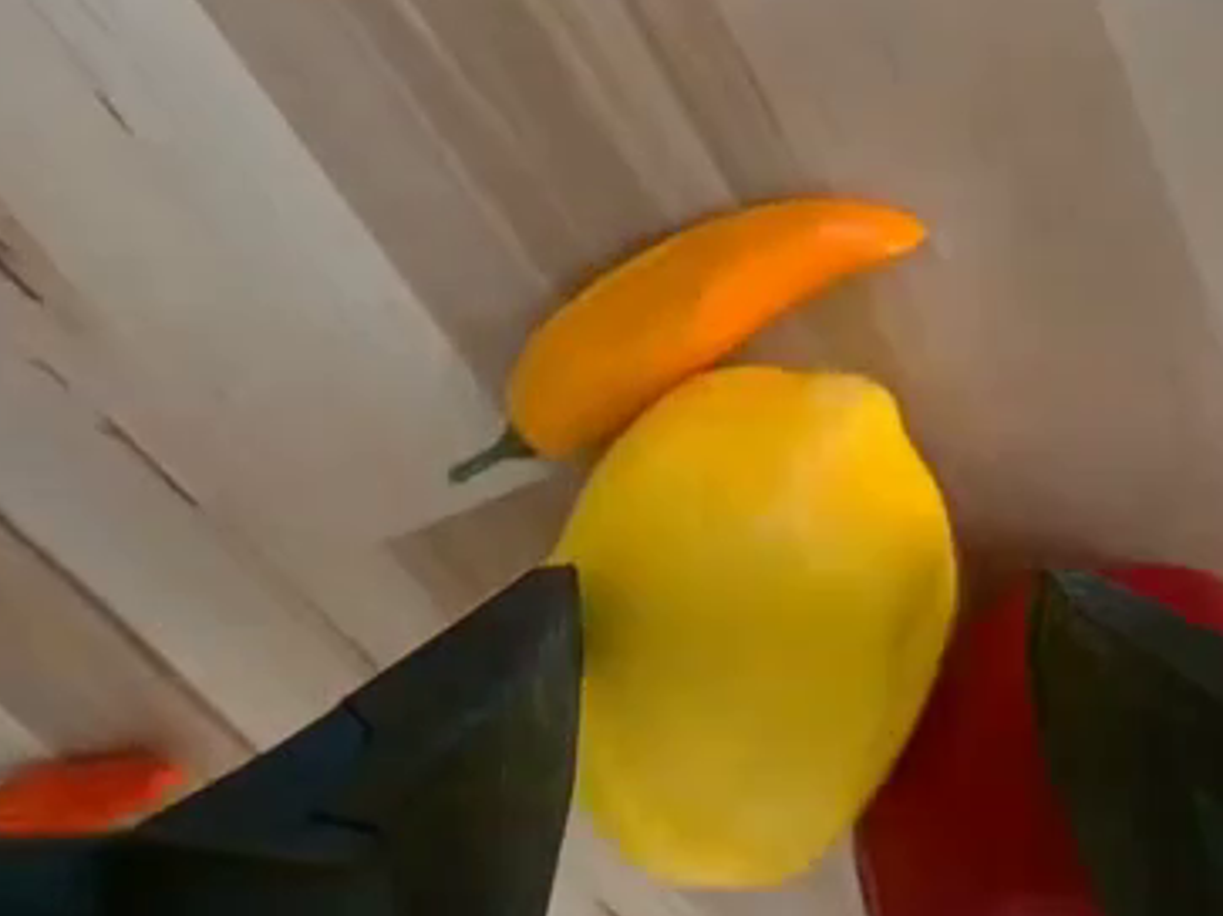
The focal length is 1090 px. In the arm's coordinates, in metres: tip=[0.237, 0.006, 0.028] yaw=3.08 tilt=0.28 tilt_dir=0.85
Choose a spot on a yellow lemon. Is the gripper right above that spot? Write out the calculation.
Yellow lemon: pixel (753, 628)
Going straight down, the gripper lands at: (827, 605)
Error right in the image ≈ -0.008 m
Error up in the image ≈ -0.002 m
Image right, in the arm's axes = (cos(yaw), sin(yaw)) = (cos(3.08), sin(3.08)) = (-0.998, 0.062)
Image up, in the arm's axes = (-sin(yaw), cos(yaw)) = (-0.062, -0.998)
Move = error right · image right + error up · image up = -0.008 · (-0.998, 0.062) + (-0.002) · (-0.062, -0.998) = (0.008, 0.002) m
Target = tip + move = (0.237, 0.006) + (0.008, 0.002) = (0.245, 0.008) m
Length of the move = √(0.008² + 0.002²) = 0.008 m
Lined up (within 0.02 m)? 0.008 < 0.02, so yes
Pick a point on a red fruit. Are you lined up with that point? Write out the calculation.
Red fruit: pixel (968, 826)
Going straight down, the gripper lands at: (827, 605)
Error right in the image ≈ 0.017 m
Error up in the image ≈ -0.025 m
Image right, in the arm's axes = (cos(yaw), sin(yaw)) = (cos(3.08), sin(3.08)) = (-0.998, 0.062)
Image up, in the arm's axes = (-sin(yaw), cos(yaw)) = (-0.062, -0.998)
Move = error right · image right + error up · image up = 0.017 · (-0.998, 0.062) + (-0.025) · (-0.062, -0.998) = (-0.015, 0.026) m
Target = tip + move = (0.237, 0.006) + (-0.015, 0.026) = (0.222, 0.032) m
Length of the move = √((-0.015)² + 0.026²) = 0.030 m
Lined up (within 0.02 m)? 0.030 ≥ 0.02, so no
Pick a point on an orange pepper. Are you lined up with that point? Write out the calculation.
Orange pepper: pixel (702, 304)
Going straight down, the gripper lands at: (827, 605)
Error right in the image ≈ -0.018 m
Error up in the image ≈ 0.018 m
Image right, in the arm's axes = (cos(yaw), sin(yaw)) = (cos(3.08), sin(3.08)) = (-0.998, 0.062)
Image up, in the arm's axes = (-sin(yaw), cos(yaw)) = (-0.062, -0.998)
Move = error right · image right + error up · image up = -0.018 · (-0.998, 0.062) + 0.018 · (-0.062, -0.998) = (0.017, -0.019) m
Target = tip + move = (0.237, 0.006) + (0.017, -0.019) = (0.254, -0.013) m
Length of the move = √(0.017² + (-0.019)²) = 0.025 m
Lined up (within 0.02 m)? 0.025 ≥ 0.02, so no
